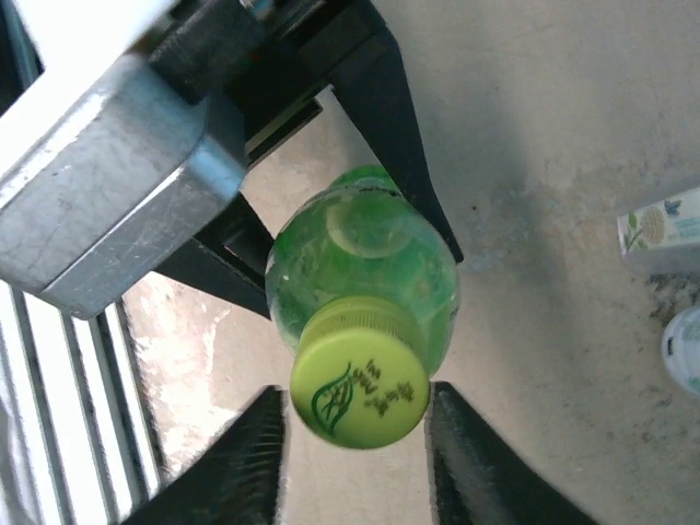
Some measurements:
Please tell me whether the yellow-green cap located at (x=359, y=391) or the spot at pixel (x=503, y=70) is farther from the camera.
The spot at pixel (x=503, y=70)
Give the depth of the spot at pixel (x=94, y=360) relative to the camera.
Approx. 0.299m
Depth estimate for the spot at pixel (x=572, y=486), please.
Approx. 0.302m
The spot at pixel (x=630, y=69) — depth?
Approx. 0.339m
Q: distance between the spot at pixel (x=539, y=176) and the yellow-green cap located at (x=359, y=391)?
Approx. 0.296m
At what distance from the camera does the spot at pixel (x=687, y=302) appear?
Approx. 0.320m
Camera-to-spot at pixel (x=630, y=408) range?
Approx. 0.310m
